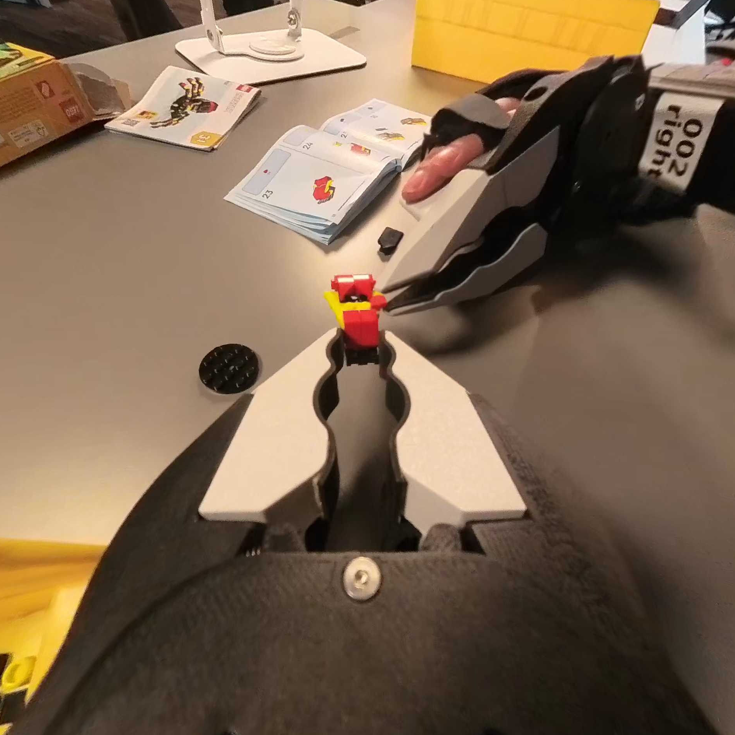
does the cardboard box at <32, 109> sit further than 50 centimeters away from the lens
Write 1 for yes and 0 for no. 0
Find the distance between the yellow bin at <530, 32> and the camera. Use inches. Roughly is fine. 15 inches.
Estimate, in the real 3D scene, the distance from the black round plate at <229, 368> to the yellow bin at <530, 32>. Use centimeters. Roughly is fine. 55 centimeters.
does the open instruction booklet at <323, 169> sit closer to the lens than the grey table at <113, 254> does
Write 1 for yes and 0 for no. 0
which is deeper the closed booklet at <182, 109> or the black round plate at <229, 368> The closed booklet.
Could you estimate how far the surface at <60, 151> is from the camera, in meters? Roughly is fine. 0.27 meters.
